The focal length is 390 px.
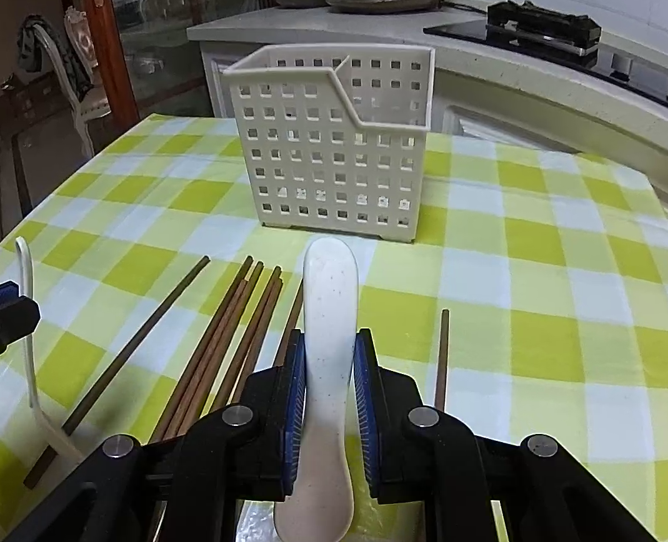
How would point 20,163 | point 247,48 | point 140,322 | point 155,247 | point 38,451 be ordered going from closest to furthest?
point 38,451, point 140,322, point 155,247, point 247,48, point 20,163

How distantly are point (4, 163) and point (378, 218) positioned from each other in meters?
4.002

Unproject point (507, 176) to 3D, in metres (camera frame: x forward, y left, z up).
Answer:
(0.395, -0.195, 0.104)

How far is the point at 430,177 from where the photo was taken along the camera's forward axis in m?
0.399

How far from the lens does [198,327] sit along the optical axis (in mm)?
273

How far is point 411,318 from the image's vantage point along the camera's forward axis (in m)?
0.269

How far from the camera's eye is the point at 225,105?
1.090 meters

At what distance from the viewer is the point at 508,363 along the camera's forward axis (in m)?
0.236

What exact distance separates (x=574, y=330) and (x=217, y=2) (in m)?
1.469

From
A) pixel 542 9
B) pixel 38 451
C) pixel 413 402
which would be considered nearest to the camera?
pixel 413 402

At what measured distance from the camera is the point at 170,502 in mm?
55

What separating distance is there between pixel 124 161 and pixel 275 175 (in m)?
0.321

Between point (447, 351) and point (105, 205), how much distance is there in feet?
1.331

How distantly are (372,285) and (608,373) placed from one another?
0.193m

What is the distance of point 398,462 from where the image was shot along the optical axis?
0.238 ft

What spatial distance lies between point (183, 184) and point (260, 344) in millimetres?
256

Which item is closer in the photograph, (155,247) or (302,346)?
(302,346)

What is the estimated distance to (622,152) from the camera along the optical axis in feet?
1.331

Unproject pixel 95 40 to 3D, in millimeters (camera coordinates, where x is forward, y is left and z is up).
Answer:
(852, 726, 692)

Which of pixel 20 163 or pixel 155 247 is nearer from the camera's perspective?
pixel 155 247

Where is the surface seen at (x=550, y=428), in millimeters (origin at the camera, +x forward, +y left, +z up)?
(199, -134, -99)

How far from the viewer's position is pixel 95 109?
178.5cm

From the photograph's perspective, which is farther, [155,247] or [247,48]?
[247,48]
